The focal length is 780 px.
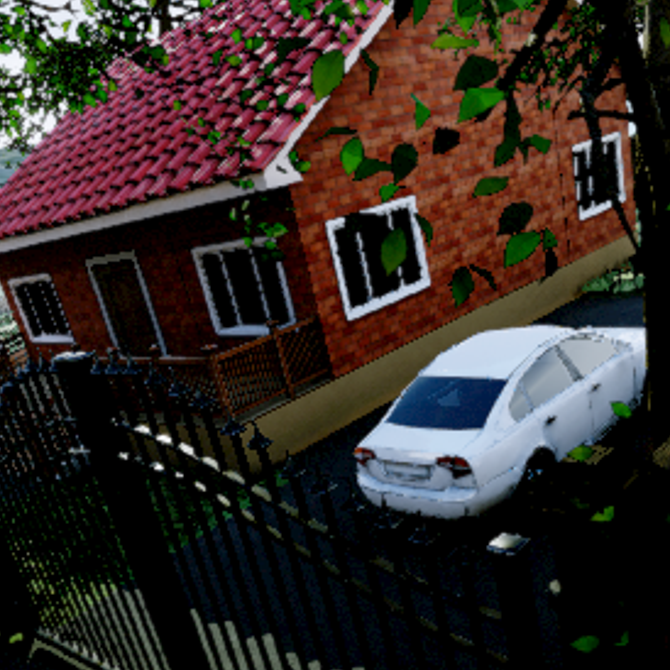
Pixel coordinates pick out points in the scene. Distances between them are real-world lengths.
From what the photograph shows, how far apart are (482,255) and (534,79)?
8.71 m

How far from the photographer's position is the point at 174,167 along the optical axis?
12258mm

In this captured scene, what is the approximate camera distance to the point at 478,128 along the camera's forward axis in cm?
1407

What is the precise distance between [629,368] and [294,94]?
18.7 ft

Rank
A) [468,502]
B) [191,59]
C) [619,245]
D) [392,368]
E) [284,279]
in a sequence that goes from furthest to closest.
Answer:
[619,245] > [191,59] > [392,368] > [284,279] > [468,502]

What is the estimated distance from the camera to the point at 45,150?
18626 mm

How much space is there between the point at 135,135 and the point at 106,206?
7.20 ft

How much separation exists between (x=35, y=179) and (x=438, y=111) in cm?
870

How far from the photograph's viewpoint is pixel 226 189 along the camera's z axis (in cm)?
1099

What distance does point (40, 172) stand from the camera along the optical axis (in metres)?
17.4

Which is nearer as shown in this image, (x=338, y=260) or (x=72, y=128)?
(x=338, y=260)

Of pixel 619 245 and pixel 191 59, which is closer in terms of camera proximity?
pixel 191 59

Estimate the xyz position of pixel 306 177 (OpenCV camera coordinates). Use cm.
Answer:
(-36, -203, 1131)

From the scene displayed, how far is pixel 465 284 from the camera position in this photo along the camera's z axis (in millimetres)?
1355

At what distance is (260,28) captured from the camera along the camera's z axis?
1439cm

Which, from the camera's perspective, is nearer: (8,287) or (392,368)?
(392,368)

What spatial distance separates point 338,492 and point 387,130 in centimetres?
583

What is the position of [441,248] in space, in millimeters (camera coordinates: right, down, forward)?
(1761, -1326, 13356)

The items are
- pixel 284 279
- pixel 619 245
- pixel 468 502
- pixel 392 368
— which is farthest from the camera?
pixel 619 245

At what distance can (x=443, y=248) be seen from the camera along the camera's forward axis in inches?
527

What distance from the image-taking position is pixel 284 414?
35.7 feet

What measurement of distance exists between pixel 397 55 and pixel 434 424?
692cm

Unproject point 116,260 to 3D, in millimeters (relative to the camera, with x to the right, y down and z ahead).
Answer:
(-3854, -1209, 14575)
